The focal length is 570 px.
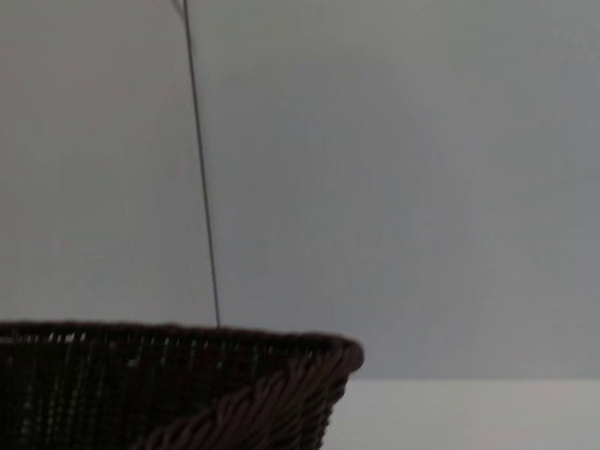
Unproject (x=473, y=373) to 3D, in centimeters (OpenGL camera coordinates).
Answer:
(15.7, -13.9, -53.8)

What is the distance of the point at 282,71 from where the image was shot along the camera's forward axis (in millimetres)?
496

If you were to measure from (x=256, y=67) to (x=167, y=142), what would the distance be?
0.107 m

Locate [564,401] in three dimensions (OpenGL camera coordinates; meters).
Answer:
(0.218, -0.148, -0.484)

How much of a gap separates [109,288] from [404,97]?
1.115ft

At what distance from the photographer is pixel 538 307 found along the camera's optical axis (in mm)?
512

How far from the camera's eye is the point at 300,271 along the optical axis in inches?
21.39

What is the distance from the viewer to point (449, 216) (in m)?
0.505

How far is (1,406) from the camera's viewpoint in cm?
38.3

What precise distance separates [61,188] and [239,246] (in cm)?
18.0

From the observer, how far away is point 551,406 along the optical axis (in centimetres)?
47.8

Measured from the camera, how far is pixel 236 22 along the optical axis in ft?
1.603

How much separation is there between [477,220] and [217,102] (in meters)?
0.255

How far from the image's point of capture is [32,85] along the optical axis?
0.526 metres

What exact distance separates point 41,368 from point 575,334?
0.437 meters

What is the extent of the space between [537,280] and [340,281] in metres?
0.175

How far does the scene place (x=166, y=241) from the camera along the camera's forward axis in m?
0.551

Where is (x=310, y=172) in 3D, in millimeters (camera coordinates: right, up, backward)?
(4, 50, -517)
